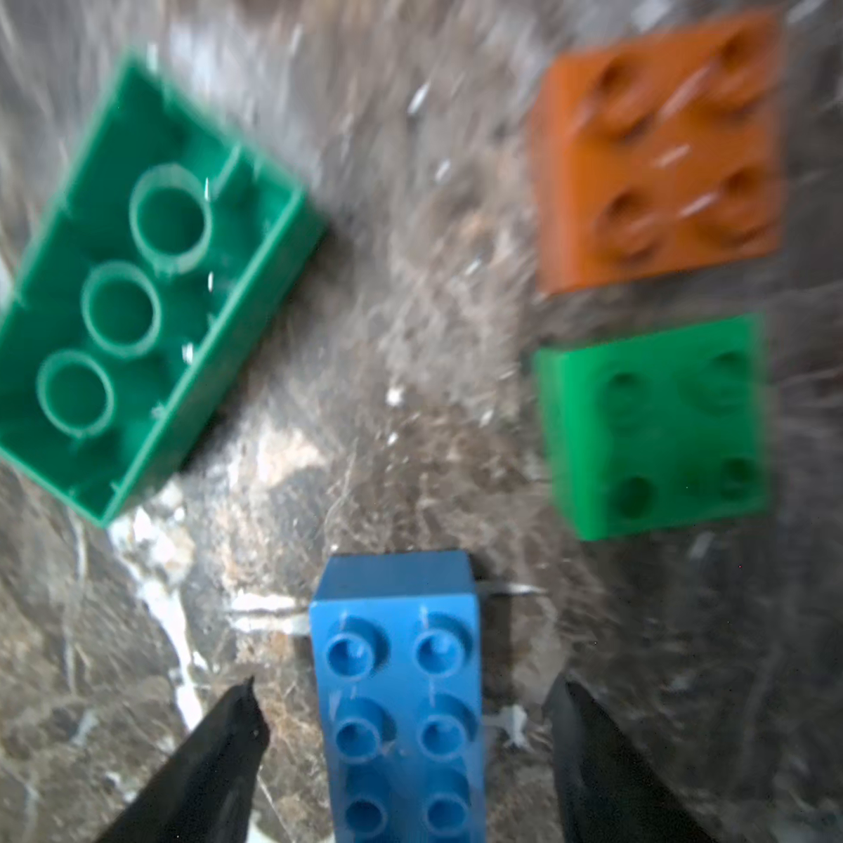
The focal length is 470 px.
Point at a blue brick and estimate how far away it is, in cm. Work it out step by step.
Location: (394, 612)
Endpoints: (319, 702), (480, 696)
Apparent span = sqrt((480 - 319)**2 + (702 - 696)**2) = 161 px
Real span ~ 3.1 cm
Depth = focal length * real span / apparent span = 470 * 3.1 / 161 = 9.0 cm
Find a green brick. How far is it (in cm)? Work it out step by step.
Location: (652, 405)
Endpoints: (644, 335), (674, 526)
Apparent span = sqrt((674 - 644)**2 + (526 - 335)**2) = 193 px
Real span ~ 3.1 cm
Depth = focal length * real span / apparent span = 470 * 3.1 / 193 = 7.5 cm
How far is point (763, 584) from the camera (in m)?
0.104
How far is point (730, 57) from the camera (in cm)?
7.2
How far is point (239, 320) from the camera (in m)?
0.078
